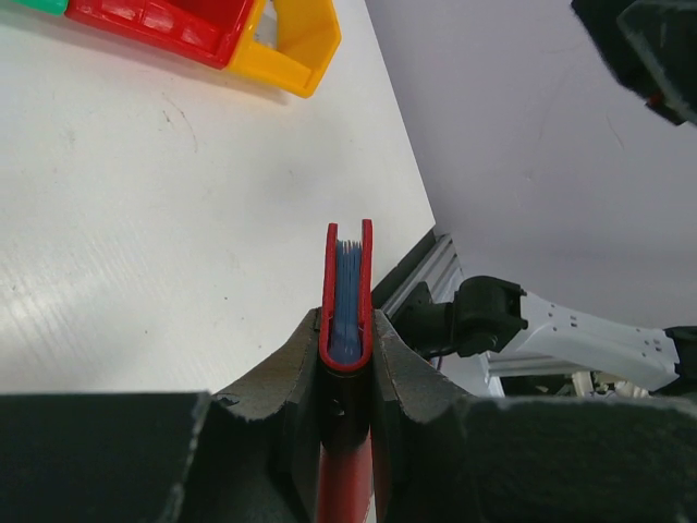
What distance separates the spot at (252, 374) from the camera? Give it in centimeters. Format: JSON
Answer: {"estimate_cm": 8.9}
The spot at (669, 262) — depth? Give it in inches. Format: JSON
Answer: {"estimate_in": 27.7}
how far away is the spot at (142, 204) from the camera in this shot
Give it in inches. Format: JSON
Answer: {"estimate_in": 11.3}
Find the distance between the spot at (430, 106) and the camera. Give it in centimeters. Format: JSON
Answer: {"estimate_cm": 76.6}
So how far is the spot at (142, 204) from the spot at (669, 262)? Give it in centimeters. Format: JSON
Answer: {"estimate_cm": 79.0}
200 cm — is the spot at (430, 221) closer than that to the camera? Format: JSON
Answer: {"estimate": true}
